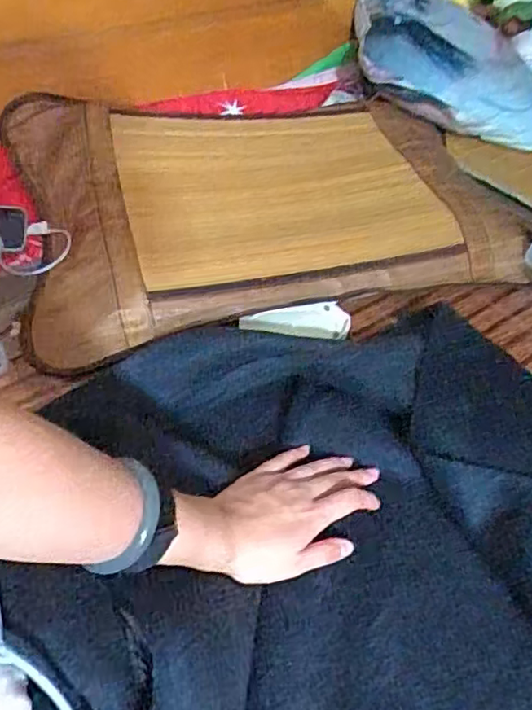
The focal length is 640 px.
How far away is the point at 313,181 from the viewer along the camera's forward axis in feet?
2.805

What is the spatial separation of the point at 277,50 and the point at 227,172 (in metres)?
0.308

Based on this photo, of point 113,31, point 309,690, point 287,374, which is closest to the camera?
point 309,690

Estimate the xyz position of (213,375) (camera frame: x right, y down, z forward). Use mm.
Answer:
(-54, 21, 650)

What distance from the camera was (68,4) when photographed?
0.816 m

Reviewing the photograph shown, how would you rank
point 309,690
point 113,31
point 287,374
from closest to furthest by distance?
1. point 309,690
2. point 287,374
3. point 113,31

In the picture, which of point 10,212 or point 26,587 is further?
point 10,212

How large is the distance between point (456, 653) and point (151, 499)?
0.872 feet

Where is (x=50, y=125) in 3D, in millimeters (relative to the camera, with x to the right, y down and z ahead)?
(-283, -302, 838)

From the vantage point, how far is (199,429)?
0.613 m

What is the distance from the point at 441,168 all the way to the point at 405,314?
9.99 inches

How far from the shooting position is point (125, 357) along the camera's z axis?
675mm

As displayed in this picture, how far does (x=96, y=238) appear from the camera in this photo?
2.433 ft

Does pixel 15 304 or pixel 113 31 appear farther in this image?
pixel 113 31

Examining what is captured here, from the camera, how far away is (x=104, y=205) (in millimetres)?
785

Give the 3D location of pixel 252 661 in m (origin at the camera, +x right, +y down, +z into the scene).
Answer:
(-0.009, 0.219, 0.462)

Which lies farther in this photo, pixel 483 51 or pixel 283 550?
pixel 483 51

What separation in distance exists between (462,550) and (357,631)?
11.0 centimetres

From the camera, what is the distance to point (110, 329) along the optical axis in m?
0.702

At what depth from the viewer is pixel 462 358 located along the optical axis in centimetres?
63.4

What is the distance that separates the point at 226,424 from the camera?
0.618 metres

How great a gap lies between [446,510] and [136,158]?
59.8cm

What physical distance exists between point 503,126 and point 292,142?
12.94 inches
